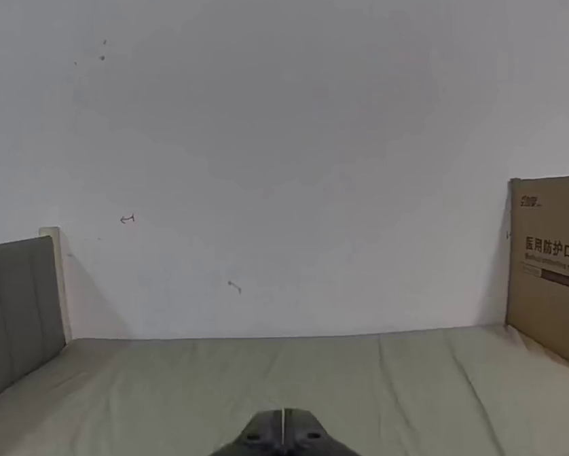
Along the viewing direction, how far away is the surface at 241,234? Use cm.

115.7 centimetres

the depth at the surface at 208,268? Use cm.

116.0 centimetres

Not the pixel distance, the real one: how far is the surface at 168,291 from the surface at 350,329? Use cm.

58.9 centimetres

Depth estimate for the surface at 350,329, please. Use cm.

118.0 centimetres

